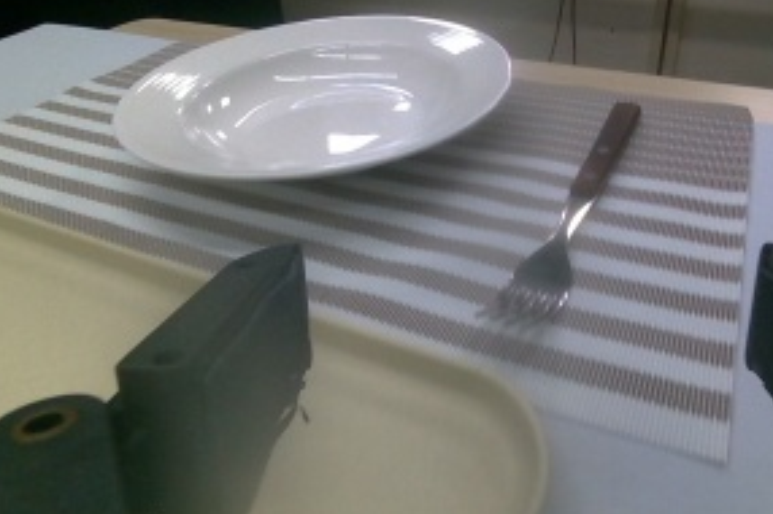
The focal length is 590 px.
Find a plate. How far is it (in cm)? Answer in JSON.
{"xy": [314, 90], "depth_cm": 37.5}
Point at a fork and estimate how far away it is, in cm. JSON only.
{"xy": [568, 223], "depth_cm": 26.3}
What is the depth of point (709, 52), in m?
1.35
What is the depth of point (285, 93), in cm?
37.2
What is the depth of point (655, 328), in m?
0.21
